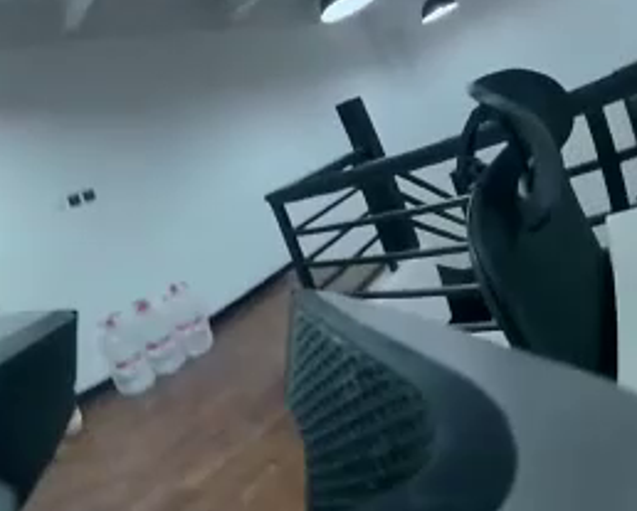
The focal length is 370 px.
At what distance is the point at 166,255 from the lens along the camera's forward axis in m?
2.922

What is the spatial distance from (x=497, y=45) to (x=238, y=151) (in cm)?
298.3

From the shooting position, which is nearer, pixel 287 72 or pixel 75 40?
pixel 75 40

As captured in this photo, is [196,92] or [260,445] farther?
[196,92]

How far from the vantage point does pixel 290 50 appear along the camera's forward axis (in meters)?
3.907

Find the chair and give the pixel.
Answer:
(534, 230)

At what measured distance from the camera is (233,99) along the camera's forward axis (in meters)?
3.393

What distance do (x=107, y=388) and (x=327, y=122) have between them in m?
3.342

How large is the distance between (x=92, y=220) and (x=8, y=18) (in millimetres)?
1859

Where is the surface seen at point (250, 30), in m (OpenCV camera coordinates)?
(-0.621, -2.416, 3.595)

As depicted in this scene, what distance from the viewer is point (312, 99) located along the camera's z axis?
4.012 meters

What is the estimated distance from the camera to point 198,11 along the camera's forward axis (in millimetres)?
3174

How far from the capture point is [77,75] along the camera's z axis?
2.335 metres

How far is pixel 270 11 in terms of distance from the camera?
3.792 meters

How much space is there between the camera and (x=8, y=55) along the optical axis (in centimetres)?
190.9

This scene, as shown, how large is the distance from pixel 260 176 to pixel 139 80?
146.1cm

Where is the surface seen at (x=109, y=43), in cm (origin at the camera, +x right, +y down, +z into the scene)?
(-173.1, -178.0, 251.9)

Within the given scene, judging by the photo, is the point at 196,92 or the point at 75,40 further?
the point at 196,92
